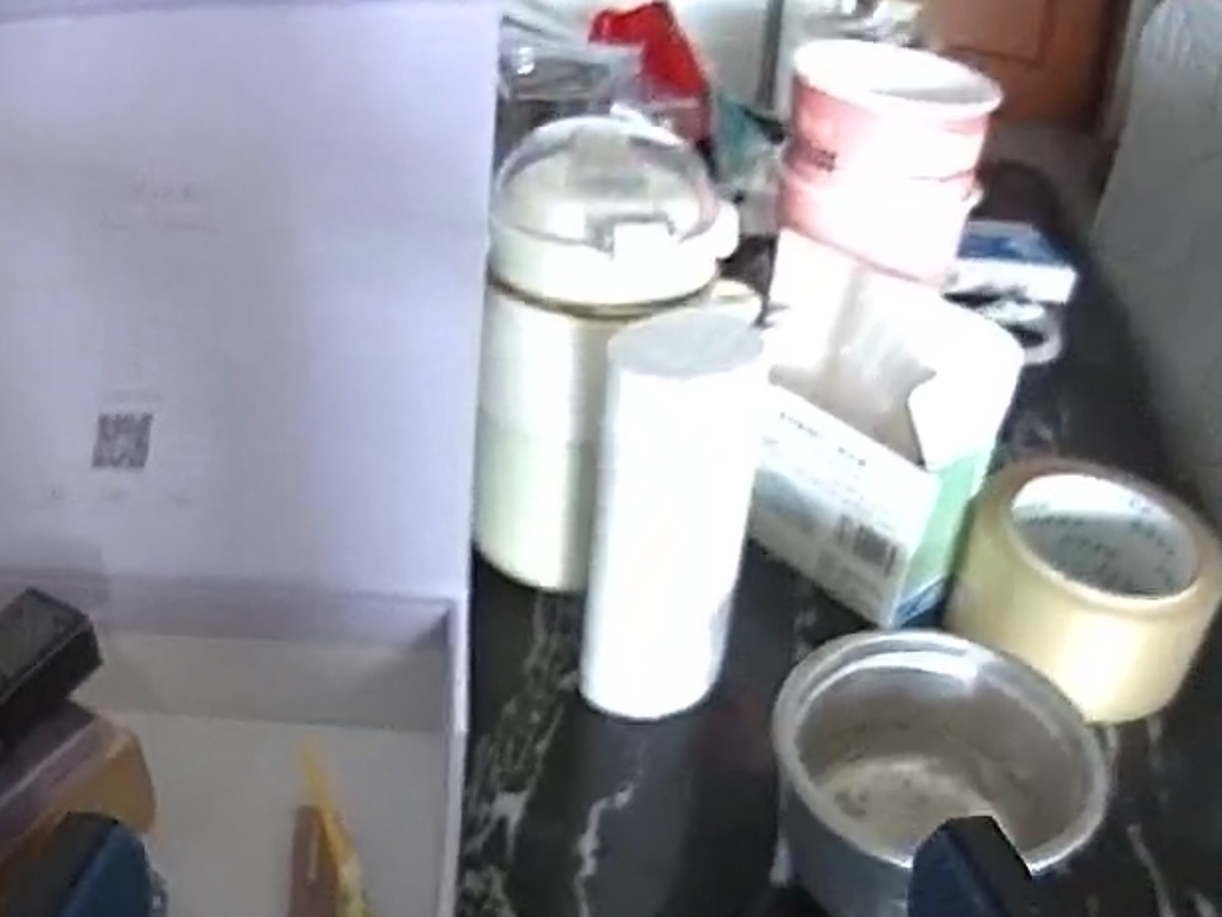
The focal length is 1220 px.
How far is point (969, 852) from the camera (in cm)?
10.3
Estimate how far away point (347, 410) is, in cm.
37.1
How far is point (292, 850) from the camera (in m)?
0.34
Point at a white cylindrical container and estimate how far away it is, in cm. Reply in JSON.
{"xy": [682, 408], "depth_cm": 33.8}
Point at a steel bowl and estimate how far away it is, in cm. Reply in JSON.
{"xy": [904, 731], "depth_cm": 36.7}
